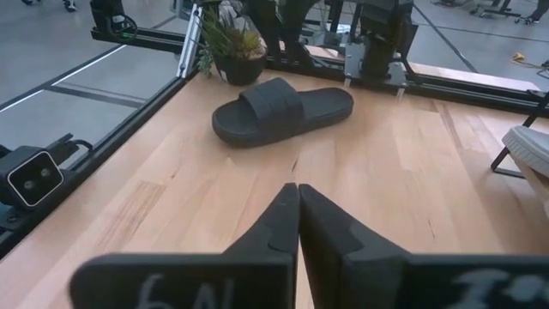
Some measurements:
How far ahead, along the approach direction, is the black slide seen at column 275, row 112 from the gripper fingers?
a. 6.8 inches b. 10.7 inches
b. 10.7 inches
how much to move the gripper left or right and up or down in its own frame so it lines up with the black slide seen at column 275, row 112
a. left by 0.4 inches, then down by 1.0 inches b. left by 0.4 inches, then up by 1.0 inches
a. left by 0.4 inches, then down by 1.0 inches
